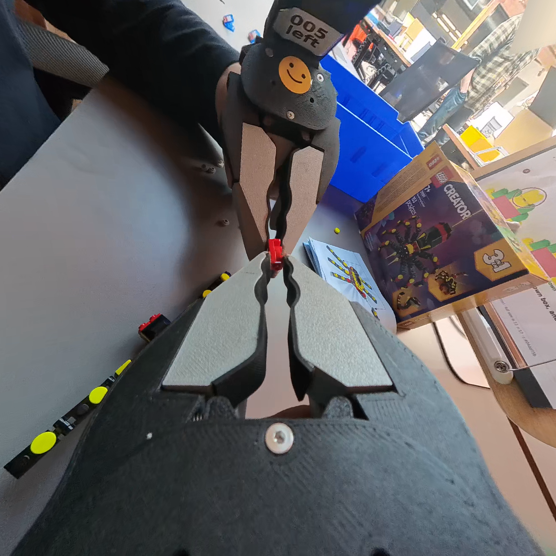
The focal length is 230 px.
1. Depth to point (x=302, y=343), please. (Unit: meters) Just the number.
0.077
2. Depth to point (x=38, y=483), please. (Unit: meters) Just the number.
0.110
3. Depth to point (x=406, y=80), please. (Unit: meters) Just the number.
1.351
